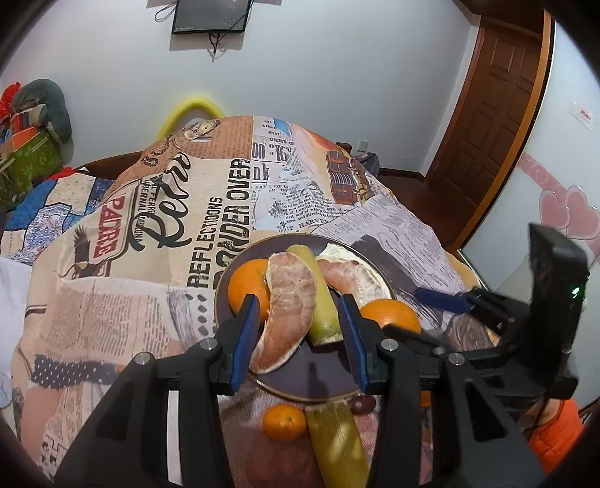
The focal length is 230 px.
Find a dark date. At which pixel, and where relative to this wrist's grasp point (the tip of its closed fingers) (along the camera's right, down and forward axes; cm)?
[362, 404], offset (5.4, 10.5, 2.9)

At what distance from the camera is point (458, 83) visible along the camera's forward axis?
138.3cm

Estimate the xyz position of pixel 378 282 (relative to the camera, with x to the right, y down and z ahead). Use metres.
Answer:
(0.086, 0.045, 0.244)

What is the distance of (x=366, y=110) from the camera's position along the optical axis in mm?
1481

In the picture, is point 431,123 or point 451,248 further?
point 431,123

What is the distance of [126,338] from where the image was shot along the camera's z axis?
15.6 centimetres

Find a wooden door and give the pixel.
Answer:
[484, 113]

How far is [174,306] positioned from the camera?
197 mm

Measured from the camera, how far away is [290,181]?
454 millimetres

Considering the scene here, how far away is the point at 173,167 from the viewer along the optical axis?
1.215 feet

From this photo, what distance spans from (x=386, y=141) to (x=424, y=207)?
0.666 metres

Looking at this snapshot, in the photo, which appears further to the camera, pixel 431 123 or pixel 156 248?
pixel 431 123

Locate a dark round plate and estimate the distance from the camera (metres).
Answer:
(323, 379), 0.180 metres

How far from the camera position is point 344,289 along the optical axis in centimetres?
24.5

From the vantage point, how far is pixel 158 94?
0.918 metres

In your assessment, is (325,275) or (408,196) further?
(408,196)

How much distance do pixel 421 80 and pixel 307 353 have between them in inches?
82.13

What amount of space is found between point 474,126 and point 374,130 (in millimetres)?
971

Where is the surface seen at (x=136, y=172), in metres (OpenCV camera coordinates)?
(-0.395, -0.167, 0.436)

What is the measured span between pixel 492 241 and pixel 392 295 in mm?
1265

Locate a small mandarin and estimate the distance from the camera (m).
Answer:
(283, 422), 0.130 m
